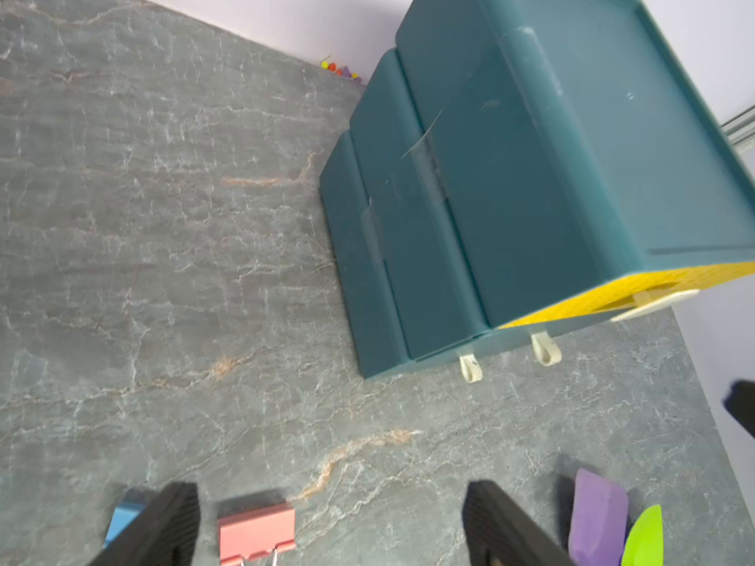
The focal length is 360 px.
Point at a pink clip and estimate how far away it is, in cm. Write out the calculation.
Position in the image: (257, 533)
Endpoints: (219, 544), (294, 525)
Size in the image = sqrt((294 - 219)**2 + (544 - 525)**2) = 77 px
Real size ~ 5.0 cm
Depth = focal length * real size / size in the image = 360 * 5.0 / 77 = 23.4 cm
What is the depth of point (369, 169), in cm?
29.9
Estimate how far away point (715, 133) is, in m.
0.238
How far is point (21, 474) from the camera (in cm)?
22.3
